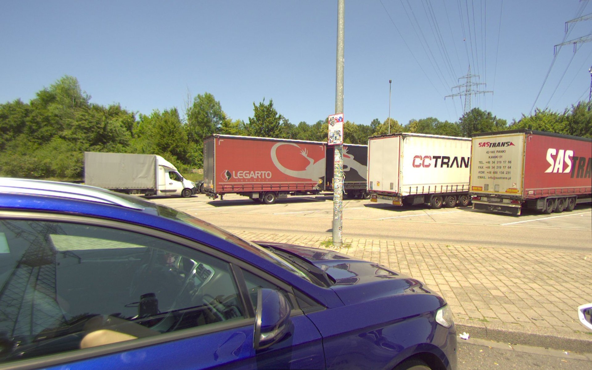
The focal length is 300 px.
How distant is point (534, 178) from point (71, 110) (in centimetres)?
4436

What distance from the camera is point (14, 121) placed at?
37.5 metres

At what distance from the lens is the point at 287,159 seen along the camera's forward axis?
19678 millimetres

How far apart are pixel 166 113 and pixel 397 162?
104ft

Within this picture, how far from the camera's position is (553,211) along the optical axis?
51.5 ft

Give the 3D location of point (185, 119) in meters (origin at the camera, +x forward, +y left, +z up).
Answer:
(48.40, 18.01, 10.45)

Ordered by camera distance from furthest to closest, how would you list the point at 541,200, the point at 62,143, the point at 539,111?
the point at 539,111, the point at 62,143, the point at 541,200

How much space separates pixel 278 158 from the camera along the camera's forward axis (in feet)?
63.3

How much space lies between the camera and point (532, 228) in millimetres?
10440

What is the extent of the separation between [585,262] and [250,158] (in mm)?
15559

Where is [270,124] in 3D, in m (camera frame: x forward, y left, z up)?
(43.83, 3.98, 8.67)

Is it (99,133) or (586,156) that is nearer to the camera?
(586,156)

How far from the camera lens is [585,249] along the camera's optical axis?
6396mm

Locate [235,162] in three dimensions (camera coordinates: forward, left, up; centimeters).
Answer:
(1790, 373, 143)

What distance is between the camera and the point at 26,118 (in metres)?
37.8

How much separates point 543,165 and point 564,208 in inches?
141

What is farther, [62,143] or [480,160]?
[62,143]

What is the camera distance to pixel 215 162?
17.3m

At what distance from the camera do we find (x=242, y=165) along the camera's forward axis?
1810 cm

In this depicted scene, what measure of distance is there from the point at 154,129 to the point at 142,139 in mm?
2774

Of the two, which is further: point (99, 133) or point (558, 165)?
point (99, 133)

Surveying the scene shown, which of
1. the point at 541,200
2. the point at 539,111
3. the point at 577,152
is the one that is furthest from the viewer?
the point at 539,111

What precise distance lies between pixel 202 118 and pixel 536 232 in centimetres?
3801
